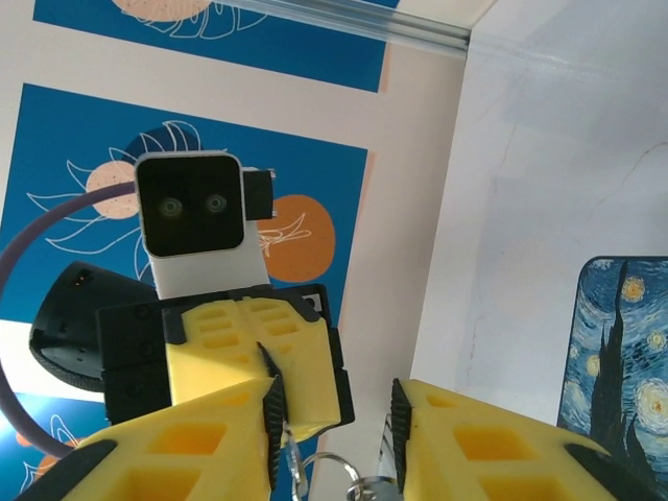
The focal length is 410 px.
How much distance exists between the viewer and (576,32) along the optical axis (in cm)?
40.7

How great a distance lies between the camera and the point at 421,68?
30.43 inches

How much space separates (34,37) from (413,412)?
905mm

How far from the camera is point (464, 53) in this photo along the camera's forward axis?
0.774 metres

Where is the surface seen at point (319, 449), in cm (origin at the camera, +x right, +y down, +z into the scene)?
(-2.3, 38.2, 78.4)

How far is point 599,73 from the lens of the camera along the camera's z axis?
36.4 centimetres

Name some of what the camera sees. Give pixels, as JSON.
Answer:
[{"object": "small metal ring", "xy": [313, 474]}]

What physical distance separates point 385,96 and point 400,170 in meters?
0.141

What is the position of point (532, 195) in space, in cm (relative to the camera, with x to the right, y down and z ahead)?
(21.5, -5.9, 43.7)

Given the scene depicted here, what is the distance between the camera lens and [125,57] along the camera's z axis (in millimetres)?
714

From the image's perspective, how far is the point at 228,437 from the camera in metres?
0.067

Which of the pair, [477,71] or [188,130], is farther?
[188,130]

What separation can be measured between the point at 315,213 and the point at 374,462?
0.499 metres

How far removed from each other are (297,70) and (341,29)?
0.113 metres

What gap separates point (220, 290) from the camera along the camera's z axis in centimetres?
18.2

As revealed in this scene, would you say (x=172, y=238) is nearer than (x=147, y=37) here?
Yes

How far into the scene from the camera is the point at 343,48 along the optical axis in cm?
75.6

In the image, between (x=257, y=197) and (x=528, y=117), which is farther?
(x=528, y=117)
